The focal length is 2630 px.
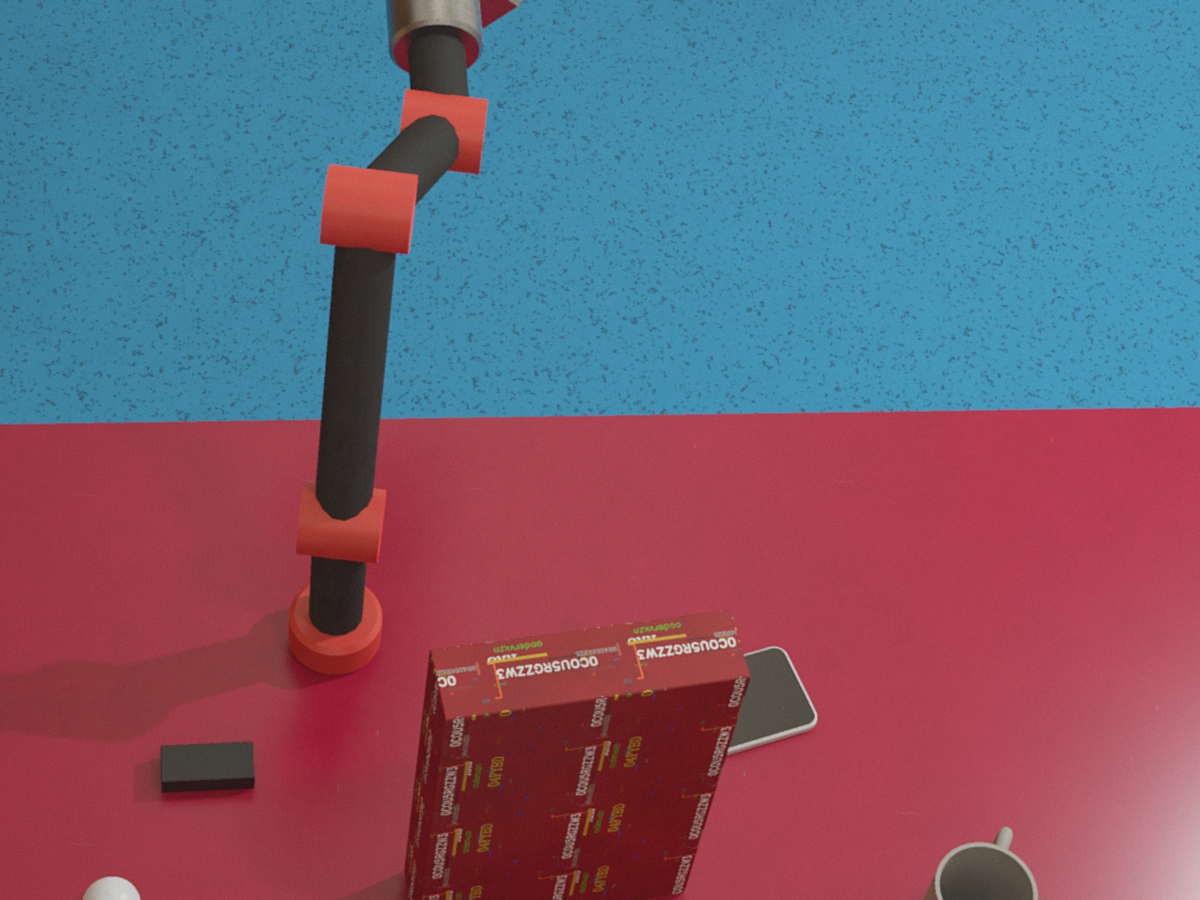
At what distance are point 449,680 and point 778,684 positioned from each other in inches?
17.14

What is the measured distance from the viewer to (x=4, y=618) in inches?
76.74

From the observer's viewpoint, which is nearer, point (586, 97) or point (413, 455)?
point (413, 455)

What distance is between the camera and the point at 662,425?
2124 millimetres

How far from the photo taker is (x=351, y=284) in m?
1.709

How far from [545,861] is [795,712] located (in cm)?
27.2

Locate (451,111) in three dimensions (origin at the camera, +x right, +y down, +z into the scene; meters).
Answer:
(-0.101, -0.231, 1.790)

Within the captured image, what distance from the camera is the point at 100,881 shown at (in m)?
1.796

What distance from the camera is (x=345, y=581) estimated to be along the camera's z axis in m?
1.874

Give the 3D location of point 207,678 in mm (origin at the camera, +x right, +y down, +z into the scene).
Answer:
(-290, 169, 1939)

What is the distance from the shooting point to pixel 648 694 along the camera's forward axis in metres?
1.628

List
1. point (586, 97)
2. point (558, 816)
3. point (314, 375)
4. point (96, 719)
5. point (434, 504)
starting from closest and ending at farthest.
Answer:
1. point (558, 816)
2. point (96, 719)
3. point (434, 504)
4. point (314, 375)
5. point (586, 97)

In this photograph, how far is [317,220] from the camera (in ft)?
10.040

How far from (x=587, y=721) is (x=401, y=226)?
336mm

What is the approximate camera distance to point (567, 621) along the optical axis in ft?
6.574

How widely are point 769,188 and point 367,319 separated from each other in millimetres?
1506

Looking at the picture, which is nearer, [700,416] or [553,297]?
[700,416]
